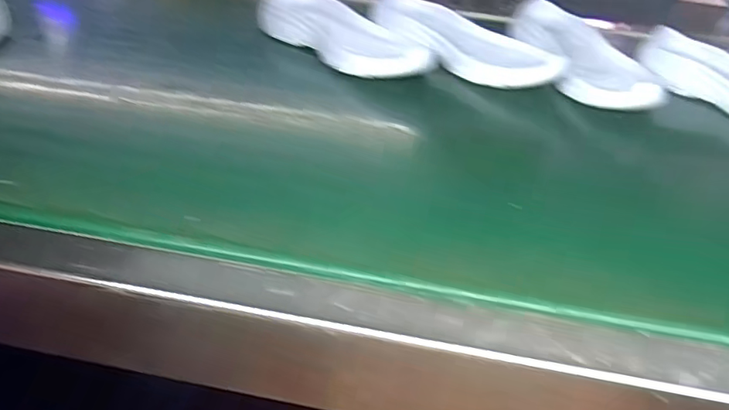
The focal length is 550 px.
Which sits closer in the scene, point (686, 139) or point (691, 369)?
point (691, 369)

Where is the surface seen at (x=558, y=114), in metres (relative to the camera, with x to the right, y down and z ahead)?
(0.217, -0.101, 0.603)

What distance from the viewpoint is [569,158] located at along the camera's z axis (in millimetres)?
592

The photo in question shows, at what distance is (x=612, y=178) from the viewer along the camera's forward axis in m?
0.576

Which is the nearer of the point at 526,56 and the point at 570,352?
the point at 570,352

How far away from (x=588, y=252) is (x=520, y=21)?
12.92 inches

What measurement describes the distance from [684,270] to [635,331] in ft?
0.958

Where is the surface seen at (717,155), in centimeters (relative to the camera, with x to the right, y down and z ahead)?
(35.4, -5.1, 52.7)

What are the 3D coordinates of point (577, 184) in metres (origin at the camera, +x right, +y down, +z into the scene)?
(0.235, -0.023, 0.590)

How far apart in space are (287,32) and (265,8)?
5.5cm

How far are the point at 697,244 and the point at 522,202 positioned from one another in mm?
182

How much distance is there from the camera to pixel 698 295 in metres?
0.527

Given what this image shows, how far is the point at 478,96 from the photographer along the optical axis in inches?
24.74

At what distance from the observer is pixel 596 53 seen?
64.9cm

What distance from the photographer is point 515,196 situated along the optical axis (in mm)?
606

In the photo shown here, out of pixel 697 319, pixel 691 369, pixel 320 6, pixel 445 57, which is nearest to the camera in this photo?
pixel 691 369

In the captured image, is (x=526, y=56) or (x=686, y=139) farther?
(x=526, y=56)

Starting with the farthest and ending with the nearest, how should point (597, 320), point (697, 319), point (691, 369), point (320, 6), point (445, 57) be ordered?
point (320, 6) > point (445, 57) > point (697, 319) > point (597, 320) > point (691, 369)

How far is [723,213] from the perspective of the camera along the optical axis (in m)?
0.516

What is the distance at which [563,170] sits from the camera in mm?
593

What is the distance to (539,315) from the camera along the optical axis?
12.53 inches

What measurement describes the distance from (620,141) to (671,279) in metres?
0.156
